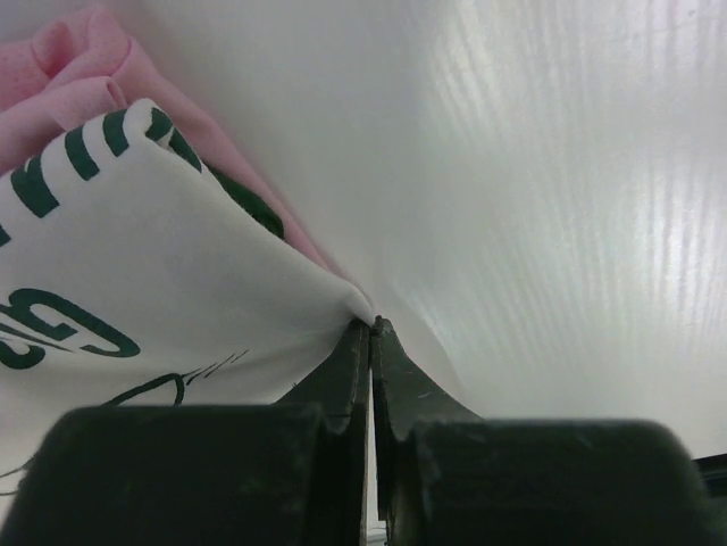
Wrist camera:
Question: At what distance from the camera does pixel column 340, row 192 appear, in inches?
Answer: 4.8 in

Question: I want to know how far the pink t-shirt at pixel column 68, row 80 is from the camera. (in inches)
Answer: 3.7 in

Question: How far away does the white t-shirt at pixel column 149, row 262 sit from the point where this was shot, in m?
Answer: 0.113 m

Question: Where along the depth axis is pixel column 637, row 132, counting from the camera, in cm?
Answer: 11.2 cm

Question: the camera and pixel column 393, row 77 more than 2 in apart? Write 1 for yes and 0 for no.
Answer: 1

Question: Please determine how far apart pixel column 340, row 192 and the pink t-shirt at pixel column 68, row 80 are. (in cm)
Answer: 6.6 cm

